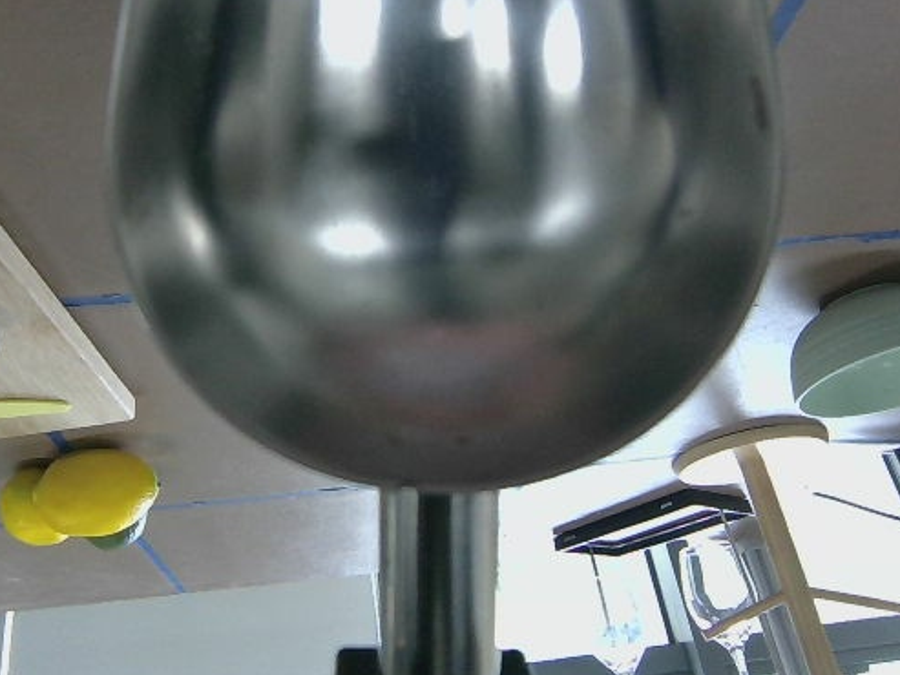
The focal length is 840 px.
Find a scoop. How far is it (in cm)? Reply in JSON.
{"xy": [444, 137], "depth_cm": 9.0}
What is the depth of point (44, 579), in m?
0.990
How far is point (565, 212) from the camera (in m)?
0.094
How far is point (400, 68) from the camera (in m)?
0.088
